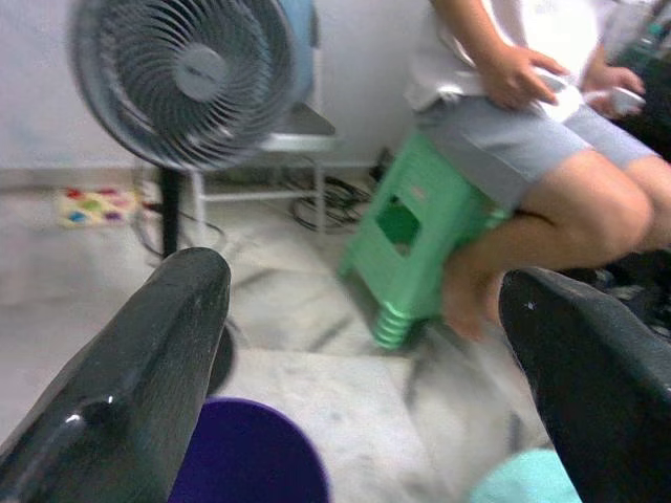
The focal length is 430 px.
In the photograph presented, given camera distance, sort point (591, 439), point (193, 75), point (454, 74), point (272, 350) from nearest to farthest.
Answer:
point (591, 439)
point (193, 75)
point (454, 74)
point (272, 350)

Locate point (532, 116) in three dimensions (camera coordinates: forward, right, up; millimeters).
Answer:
(767, 345, 245)

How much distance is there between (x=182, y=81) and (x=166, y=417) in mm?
526

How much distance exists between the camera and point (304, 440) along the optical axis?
0.571 m

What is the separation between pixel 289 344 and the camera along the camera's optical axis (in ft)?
3.463

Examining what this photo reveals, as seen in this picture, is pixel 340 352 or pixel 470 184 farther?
pixel 340 352

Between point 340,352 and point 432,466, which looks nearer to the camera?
point 432,466

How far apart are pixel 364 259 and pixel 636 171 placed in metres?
0.648

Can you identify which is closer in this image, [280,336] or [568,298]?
[568,298]

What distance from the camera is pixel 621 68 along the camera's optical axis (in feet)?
3.064

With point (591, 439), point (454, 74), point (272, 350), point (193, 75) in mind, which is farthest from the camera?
point (272, 350)

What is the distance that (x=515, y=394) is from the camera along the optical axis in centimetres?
115.4

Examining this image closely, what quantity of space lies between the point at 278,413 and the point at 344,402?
416 millimetres

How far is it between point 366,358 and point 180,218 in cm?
58.6

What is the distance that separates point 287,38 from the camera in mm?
543

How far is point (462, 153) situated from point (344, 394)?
0.592 m

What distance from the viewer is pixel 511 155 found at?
2.506ft

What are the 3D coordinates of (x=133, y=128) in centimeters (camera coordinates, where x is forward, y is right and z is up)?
(52.0, -25.0, 15.2)

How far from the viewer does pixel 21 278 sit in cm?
97.0

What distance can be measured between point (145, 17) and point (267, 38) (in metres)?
0.141

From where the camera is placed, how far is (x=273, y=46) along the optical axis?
0.542 m

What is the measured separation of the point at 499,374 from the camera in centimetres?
119.3

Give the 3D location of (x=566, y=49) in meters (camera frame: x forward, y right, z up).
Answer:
(0.832, 0.442, 0.397)
